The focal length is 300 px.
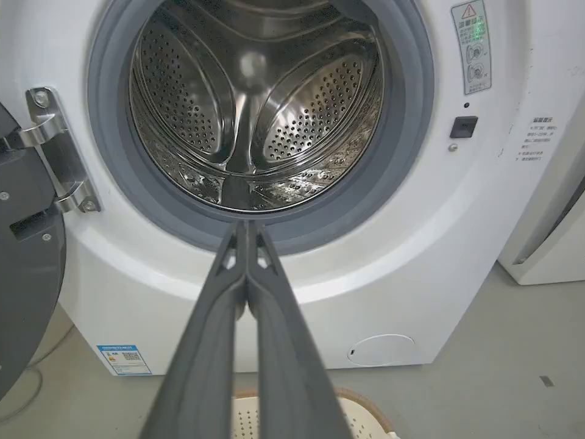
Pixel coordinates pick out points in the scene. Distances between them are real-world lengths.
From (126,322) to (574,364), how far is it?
84.7cm

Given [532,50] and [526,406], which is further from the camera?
[526,406]

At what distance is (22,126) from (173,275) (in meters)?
0.249

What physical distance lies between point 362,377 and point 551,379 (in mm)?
361

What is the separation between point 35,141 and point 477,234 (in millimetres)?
487

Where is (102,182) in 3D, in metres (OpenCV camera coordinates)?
(-0.214, -0.042, 0.311)

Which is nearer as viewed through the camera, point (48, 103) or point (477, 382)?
point (48, 103)

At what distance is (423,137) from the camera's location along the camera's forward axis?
0.323m

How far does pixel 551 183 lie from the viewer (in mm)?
663

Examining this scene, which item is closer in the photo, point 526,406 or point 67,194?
point 67,194

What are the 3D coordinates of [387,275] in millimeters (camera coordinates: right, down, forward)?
(123, 74, 418)

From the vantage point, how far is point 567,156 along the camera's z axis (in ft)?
2.034

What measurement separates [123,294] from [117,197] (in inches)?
5.95

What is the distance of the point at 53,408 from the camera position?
0.508 m

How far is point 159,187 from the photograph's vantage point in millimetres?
373

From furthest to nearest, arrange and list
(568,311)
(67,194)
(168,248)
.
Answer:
(568,311), (168,248), (67,194)

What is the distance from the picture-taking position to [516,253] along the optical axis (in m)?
0.774

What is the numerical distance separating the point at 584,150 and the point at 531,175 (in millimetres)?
381

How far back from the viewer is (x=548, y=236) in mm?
714

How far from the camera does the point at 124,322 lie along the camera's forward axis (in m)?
0.432

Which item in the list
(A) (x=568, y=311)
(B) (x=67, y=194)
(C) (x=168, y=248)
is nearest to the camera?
(B) (x=67, y=194)

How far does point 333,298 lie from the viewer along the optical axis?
1.435 ft

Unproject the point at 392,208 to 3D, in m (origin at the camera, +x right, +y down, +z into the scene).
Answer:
(0.119, -0.013, 0.380)
